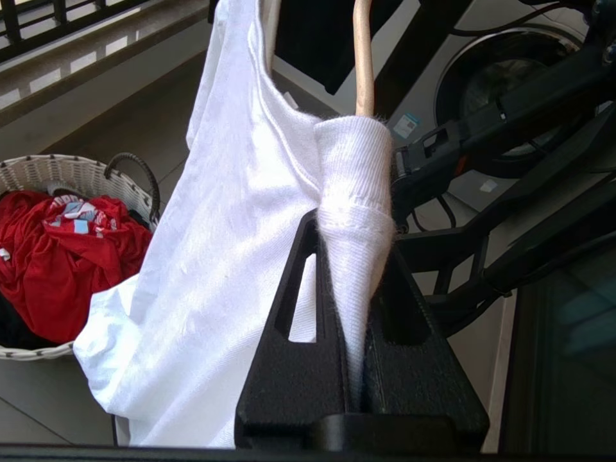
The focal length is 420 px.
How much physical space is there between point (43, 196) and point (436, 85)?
122.2cm

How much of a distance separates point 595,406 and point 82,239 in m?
1.471

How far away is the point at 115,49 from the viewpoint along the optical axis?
106.2cm

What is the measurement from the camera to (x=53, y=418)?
79.5 cm

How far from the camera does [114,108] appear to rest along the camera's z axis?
119.1 centimetres

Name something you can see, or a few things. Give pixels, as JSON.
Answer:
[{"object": "t-shirt", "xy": [212, 256]}]

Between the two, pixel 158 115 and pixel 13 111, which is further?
pixel 158 115

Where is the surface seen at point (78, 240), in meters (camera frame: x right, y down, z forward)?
(-0.381, 0.015, 0.682)

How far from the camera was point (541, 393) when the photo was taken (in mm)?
1303

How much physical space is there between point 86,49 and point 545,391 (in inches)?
64.68

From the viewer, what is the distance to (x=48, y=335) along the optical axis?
2.125ft

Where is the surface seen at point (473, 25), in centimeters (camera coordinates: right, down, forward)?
(51.4, -63.9, 130.0)

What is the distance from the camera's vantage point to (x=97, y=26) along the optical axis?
1064 millimetres

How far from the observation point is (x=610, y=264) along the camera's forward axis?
1.563 m

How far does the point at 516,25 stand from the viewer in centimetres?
121.8

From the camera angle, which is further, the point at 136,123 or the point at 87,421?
the point at 136,123

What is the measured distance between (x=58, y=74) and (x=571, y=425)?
1.680 m
